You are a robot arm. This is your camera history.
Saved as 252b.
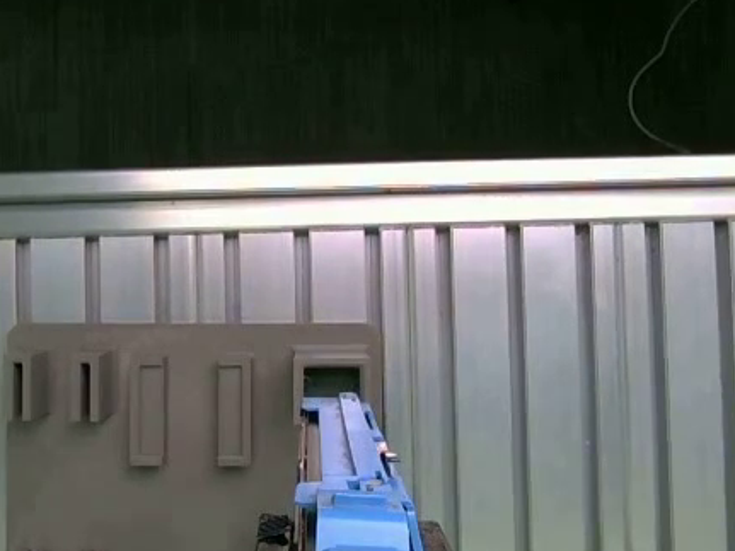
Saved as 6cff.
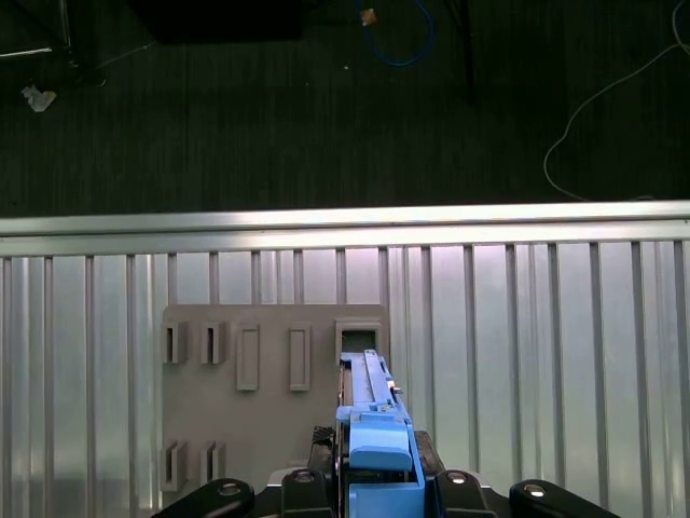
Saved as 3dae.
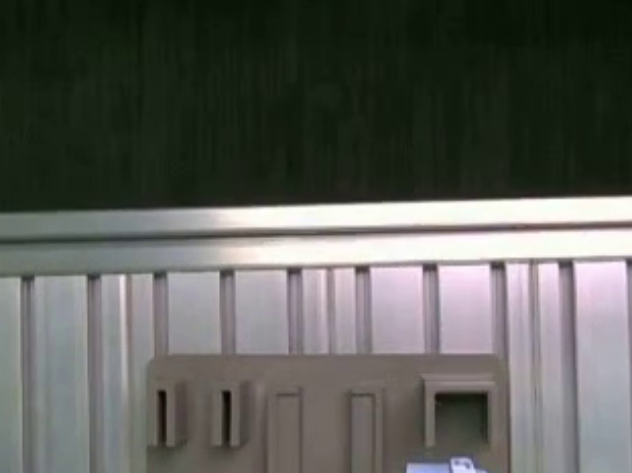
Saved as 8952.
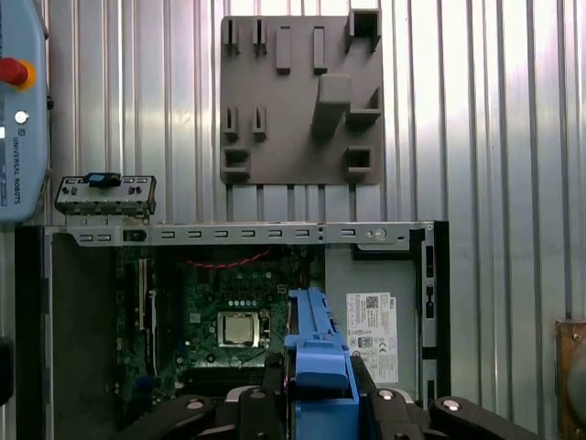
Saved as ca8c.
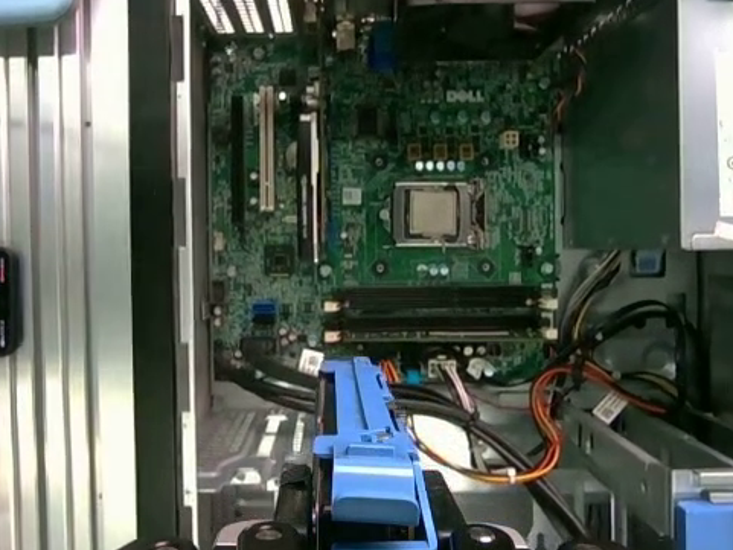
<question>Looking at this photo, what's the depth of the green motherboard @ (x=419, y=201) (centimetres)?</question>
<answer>42.1</answer>
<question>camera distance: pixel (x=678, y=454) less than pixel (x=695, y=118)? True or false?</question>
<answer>false</answer>
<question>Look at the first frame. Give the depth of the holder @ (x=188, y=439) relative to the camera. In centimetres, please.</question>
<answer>36.4</answer>
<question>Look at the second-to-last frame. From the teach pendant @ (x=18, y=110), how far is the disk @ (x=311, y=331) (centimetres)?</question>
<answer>46.3</answer>
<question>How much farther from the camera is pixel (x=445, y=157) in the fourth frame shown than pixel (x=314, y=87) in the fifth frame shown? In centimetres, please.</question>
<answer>11.5</answer>
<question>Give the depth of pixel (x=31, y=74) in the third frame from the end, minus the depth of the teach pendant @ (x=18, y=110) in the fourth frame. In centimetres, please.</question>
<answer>94.9</answer>
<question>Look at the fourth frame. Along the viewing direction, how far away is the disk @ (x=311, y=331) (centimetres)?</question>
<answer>16.6</answer>
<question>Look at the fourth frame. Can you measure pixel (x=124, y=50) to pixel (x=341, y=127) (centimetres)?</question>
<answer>30.1</answer>
